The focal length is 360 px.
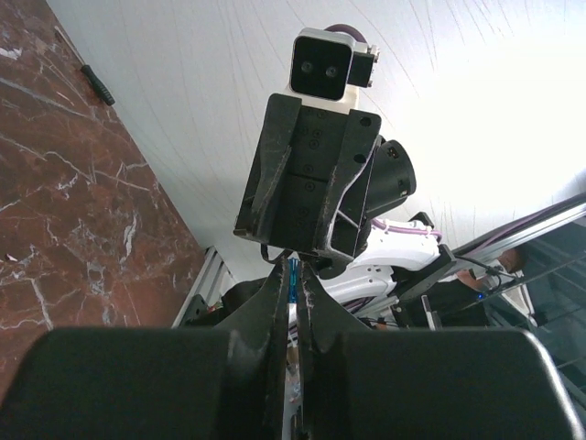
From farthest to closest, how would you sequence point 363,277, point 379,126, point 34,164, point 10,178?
1. point 363,277
2. point 34,164
3. point 10,178
4. point 379,126

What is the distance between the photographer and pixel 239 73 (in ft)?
2.300

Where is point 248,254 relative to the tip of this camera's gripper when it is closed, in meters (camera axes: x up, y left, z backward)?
(-0.061, 0.102, -0.704)

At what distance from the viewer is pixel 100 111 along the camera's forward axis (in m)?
0.612

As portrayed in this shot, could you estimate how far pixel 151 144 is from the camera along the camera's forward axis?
0.731 metres

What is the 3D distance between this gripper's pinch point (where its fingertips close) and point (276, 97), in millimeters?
133

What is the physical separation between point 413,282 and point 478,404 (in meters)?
0.542

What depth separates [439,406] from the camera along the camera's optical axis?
30 millimetres

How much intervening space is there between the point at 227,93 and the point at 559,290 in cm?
408.8

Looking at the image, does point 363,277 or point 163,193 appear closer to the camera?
point 363,277

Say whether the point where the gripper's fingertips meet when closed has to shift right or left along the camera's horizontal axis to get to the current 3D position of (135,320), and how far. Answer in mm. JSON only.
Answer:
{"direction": "left", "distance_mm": 195}

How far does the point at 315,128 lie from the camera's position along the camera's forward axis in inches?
9.50

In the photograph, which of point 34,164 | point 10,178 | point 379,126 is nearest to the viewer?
point 379,126

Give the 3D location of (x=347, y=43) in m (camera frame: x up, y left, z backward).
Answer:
(0.122, -0.037, -0.244)

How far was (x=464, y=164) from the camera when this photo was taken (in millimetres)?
797

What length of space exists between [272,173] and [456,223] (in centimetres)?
77.6

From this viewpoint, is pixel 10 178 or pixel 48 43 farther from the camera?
pixel 48 43

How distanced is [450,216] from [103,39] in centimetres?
81.7

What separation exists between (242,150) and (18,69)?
1.282 ft

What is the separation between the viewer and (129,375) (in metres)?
0.031

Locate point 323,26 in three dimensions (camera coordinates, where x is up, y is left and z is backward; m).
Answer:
(0.369, -0.056, -0.675)

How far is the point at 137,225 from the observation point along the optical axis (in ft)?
1.843

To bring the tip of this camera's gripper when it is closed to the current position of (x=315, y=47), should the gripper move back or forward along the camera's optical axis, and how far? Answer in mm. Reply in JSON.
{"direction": "forward", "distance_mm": 98}

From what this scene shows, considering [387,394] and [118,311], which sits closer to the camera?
[387,394]

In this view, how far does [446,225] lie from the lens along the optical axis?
33.81 inches

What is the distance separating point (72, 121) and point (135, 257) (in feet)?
0.723

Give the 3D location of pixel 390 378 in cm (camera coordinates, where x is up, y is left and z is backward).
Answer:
(-1.4, -0.8, -3.1)
